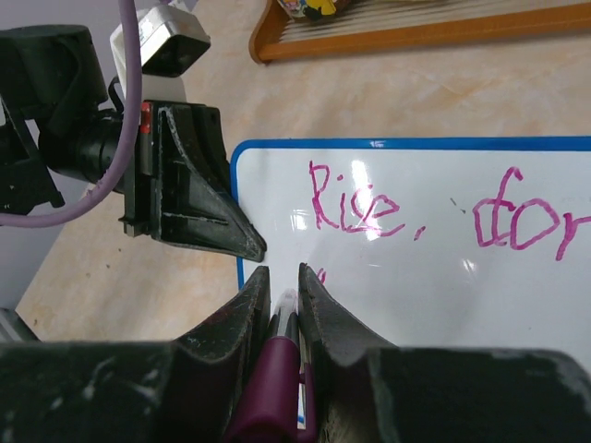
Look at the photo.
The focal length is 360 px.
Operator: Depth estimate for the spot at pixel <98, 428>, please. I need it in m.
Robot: 0.029 meters
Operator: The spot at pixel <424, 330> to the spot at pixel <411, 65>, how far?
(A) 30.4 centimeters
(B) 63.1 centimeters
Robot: (A) 30.4 centimeters
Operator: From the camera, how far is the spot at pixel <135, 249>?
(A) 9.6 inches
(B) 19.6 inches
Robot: (B) 19.6 inches
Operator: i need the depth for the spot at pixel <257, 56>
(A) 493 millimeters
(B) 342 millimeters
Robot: (A) 493 millimeters
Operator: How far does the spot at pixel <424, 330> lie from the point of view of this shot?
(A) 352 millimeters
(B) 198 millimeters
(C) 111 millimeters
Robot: (B) 198 millimeters
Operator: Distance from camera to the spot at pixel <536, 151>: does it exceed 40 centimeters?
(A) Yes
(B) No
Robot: (B) No
